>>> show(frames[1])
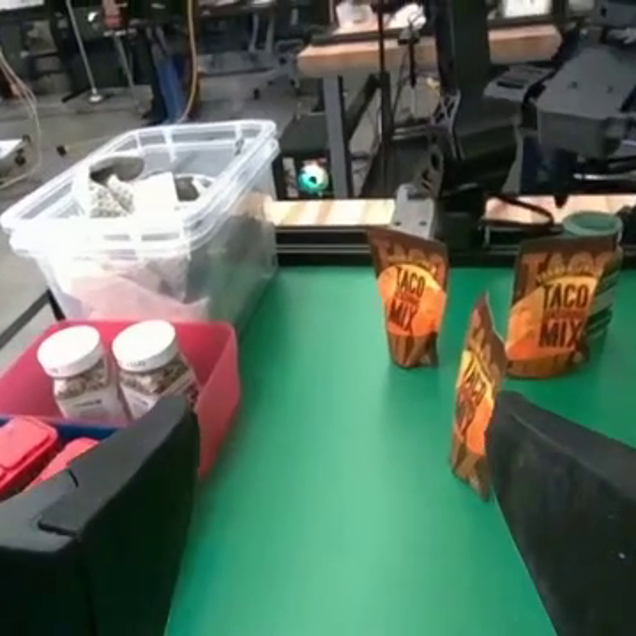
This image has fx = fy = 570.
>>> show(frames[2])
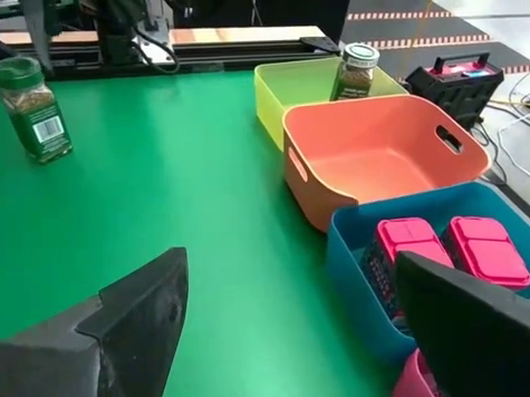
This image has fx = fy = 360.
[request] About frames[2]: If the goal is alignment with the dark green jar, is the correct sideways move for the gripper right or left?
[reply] left
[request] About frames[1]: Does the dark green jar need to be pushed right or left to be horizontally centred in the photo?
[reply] left
